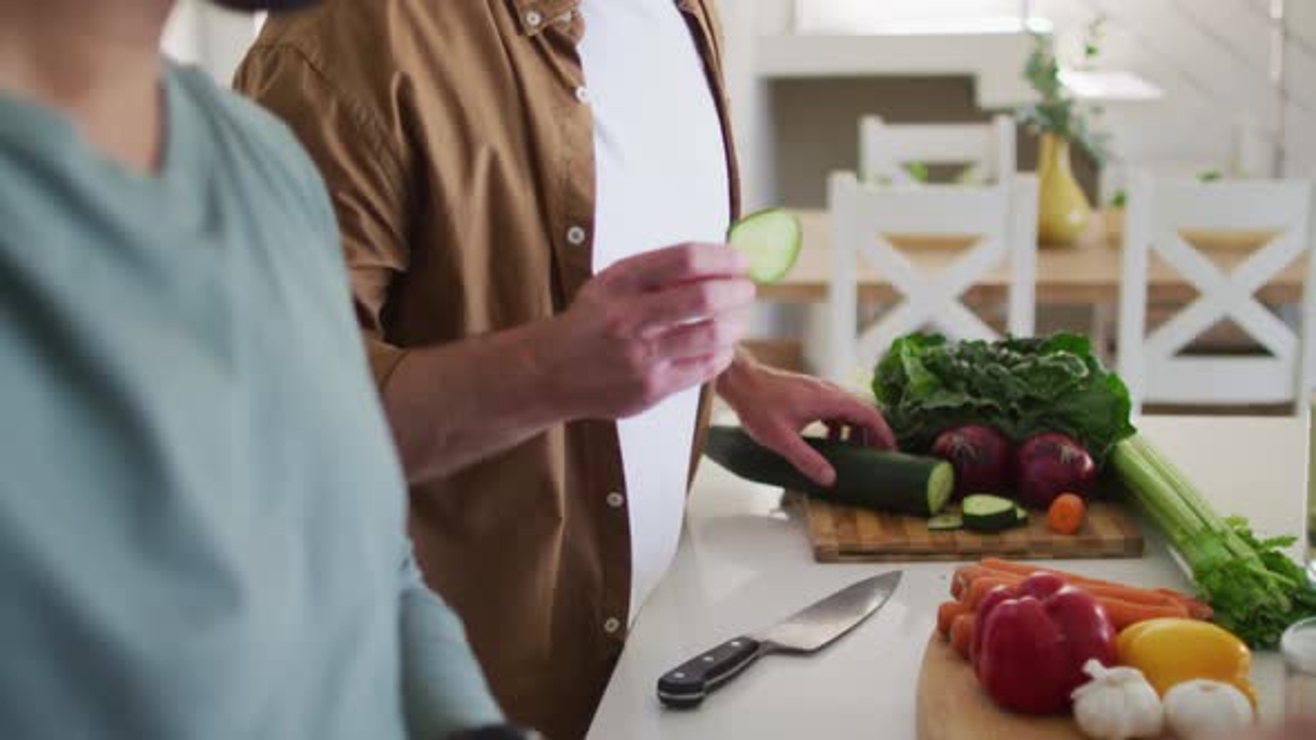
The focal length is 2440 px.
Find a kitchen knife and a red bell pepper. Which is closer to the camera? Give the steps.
Kitchen knife: pixel (777, 640), depth ≈ 214.1 cm
Red bell pepper: pixel (1038, 643), depth ≈ 193.2 cm
Depths: 193.2 < 214.1
Answer: red bell pepper
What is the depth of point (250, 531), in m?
1.387
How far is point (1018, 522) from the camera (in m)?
2.424
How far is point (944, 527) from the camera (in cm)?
241.1
